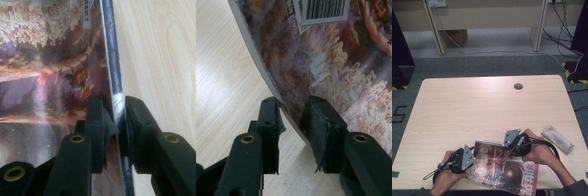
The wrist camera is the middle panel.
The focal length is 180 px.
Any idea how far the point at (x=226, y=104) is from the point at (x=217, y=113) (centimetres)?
1.3 centimetres
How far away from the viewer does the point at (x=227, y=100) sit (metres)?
0.182 metres
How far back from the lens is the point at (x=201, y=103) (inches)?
7.6 inches
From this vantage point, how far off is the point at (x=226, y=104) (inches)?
7.1 inches
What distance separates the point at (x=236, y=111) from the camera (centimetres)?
17.0 centimetres
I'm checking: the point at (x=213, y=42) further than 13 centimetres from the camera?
yep
